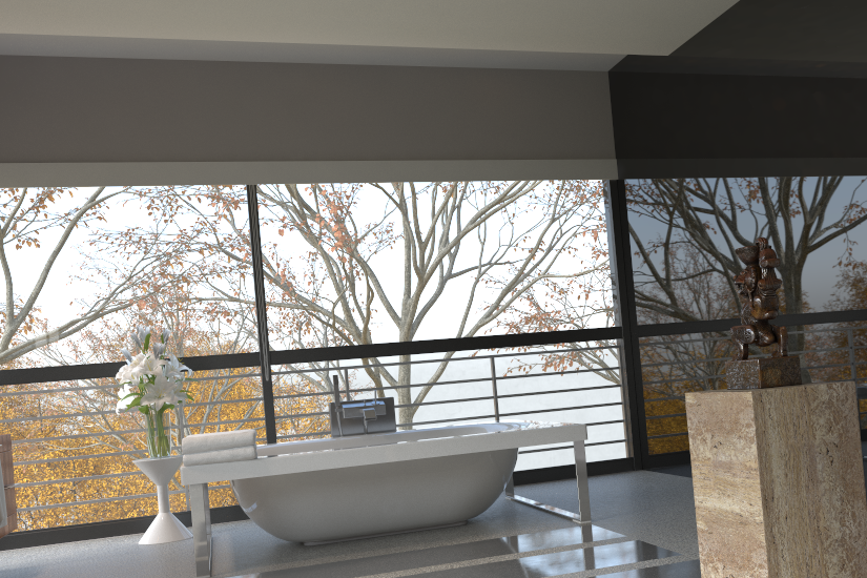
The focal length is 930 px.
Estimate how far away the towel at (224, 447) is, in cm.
432.9
